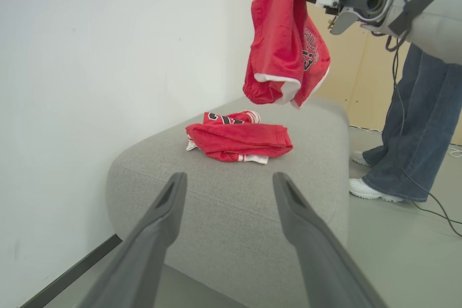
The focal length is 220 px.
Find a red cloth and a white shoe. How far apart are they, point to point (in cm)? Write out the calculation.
Red cloth: pixel (231, 141), depth: about 45.6 cm
White shoe: pixel (360, 190), depth: about 92.4 cm
Difference in the image plane: about 58.3 cm
Depth difference = 92.4 - 45.6 = 46.8 cm
Straight-line distance = sqrt(difference in the image plane^2 + depth difference^2) = sqrt(58.3^2 + 46.8^2) = 74.8 cm
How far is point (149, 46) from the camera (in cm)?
58.1
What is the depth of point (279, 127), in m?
0.48
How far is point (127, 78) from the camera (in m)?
0.55
